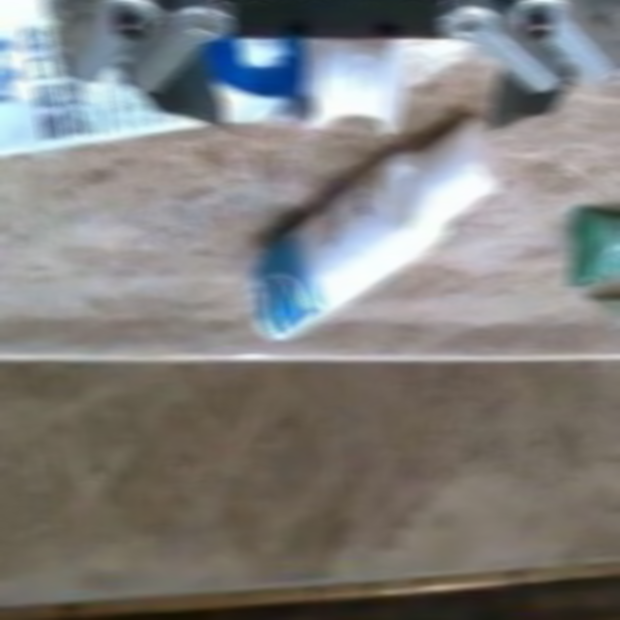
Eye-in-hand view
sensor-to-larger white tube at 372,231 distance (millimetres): 287
